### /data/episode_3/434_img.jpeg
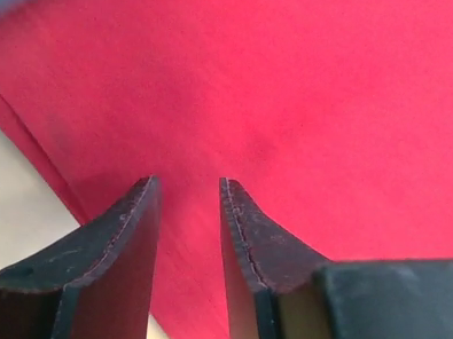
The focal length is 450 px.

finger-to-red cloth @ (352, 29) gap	0.098 m
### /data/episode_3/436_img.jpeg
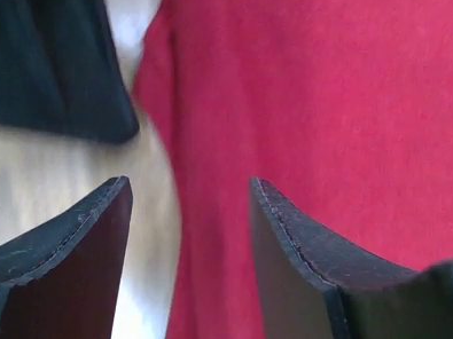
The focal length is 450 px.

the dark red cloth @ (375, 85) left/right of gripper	Right
